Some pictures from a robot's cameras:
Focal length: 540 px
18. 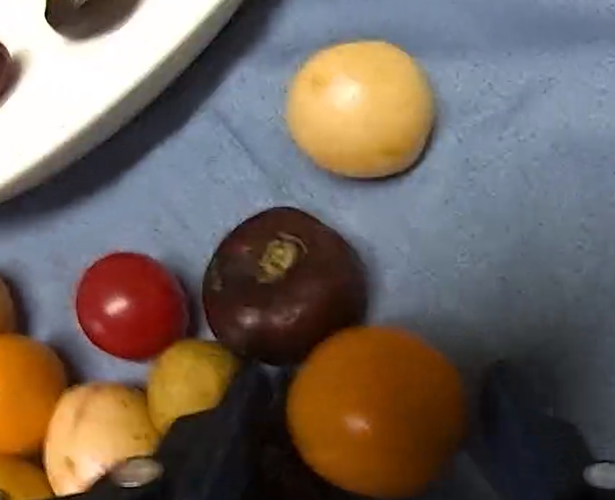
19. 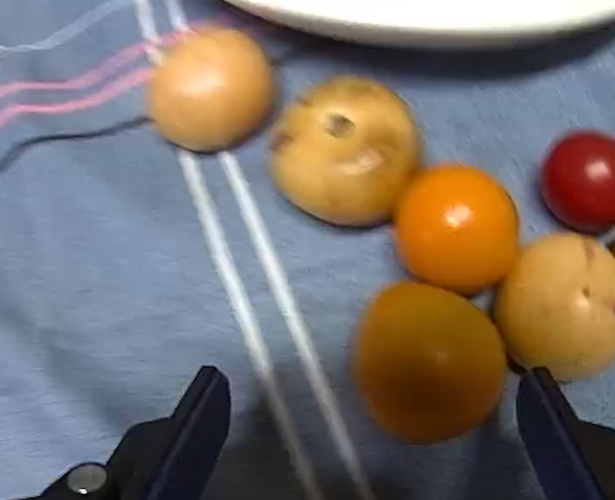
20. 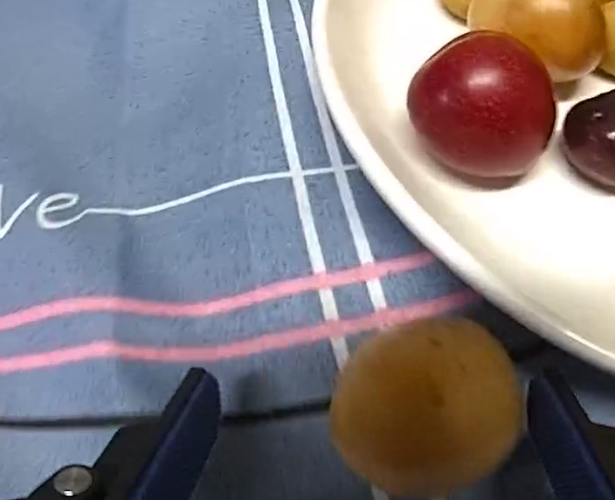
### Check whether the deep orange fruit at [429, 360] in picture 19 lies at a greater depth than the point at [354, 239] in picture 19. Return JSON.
{"answer": false}

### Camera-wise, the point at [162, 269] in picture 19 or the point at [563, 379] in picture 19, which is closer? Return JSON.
{"answer": "point at [563, 379] in picture 19"}

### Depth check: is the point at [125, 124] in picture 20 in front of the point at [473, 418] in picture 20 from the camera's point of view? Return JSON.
{"answer": false}

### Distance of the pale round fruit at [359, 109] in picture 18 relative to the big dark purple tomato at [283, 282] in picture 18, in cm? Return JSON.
{"answer_cm": 4.6}

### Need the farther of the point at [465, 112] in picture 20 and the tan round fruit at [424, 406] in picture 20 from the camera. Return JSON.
{"answer": "point at [465, 112] in picture 20"}

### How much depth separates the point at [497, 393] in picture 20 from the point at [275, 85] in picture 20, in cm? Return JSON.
{"answer_cm": 7.7}

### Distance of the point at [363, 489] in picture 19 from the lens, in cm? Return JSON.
{"answer_cm": 13.4}

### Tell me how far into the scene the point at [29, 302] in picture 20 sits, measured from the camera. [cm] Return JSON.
{"answer_cm": 15.4}

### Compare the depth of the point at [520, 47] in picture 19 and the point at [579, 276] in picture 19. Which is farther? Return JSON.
{"answer": "point at [520, 47] in picture 19"}

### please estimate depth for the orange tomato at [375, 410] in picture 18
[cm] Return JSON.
{"answer_cm": 9.9}

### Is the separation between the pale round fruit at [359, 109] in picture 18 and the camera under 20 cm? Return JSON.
{"answer": true}

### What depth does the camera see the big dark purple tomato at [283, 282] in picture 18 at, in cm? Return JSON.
{"answer_cm": 12.4}

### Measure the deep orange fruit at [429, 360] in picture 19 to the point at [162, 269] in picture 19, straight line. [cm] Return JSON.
{"answer_cm": 9.0}

